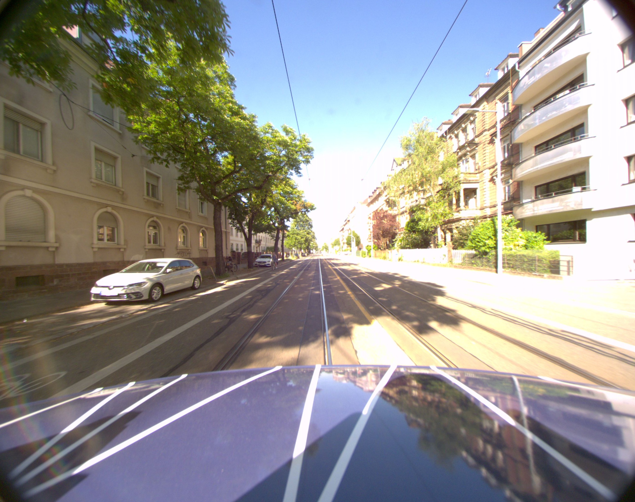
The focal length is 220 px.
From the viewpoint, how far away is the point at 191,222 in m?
18.1

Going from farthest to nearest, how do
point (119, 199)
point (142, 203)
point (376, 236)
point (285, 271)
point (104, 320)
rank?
point (376, 236), point (285, 271), point (142, 203), point (119, 199), point (104, 320)

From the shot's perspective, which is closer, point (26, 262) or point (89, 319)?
point (89, 319)

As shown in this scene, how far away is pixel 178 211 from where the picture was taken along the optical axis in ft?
54.5

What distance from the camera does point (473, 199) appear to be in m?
22.4

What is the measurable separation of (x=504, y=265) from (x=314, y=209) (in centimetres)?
2342

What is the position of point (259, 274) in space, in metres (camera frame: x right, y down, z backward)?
(-4.82, 1.67, -18.11)

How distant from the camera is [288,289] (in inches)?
401

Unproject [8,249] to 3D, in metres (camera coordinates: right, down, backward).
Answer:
(-10.29, -0.14, -7.40)

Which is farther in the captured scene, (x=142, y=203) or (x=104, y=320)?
(x=142, y=203)

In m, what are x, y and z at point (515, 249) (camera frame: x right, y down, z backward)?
(10.75, -0.24, -12.21)

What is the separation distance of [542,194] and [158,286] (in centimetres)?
2461

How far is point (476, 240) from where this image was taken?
13634 millimetres

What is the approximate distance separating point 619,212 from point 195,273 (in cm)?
2133

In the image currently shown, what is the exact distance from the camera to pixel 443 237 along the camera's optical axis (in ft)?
82.0

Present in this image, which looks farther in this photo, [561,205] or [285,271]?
[285,271]

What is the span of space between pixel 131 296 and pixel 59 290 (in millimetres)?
5026

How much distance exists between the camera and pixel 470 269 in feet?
47.4

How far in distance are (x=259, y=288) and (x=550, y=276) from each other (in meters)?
13.1

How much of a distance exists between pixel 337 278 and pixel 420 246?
2300cm

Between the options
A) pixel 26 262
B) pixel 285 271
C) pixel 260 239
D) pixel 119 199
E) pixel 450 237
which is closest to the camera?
pixel 26 262

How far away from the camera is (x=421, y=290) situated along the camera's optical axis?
8.96 m

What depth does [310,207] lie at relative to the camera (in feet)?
101
